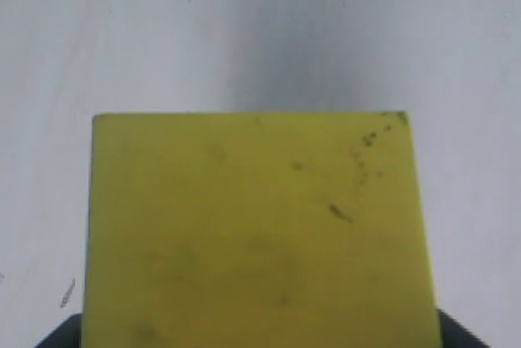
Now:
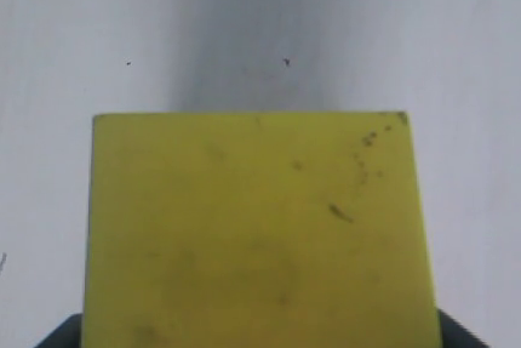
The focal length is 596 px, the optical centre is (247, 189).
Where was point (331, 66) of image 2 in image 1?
hidden
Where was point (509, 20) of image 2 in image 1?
out of view
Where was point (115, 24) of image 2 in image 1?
[179, 84]
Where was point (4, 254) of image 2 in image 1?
[75, 281]
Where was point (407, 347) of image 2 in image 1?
on the gripper
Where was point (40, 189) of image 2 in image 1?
hidden
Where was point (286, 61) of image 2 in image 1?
hidden
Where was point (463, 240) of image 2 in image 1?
[479, 291]
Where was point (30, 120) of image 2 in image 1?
hidden
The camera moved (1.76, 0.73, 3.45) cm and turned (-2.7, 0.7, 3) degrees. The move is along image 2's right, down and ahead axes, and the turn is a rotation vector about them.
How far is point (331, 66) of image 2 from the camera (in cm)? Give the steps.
Same point in image 1: hidden, so can't triangulate
Depth ~ 27.0 cm
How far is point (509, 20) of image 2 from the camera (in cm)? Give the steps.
Same point in image 1: out of view, so can't triangulate
Depth ~ 28.0 cm
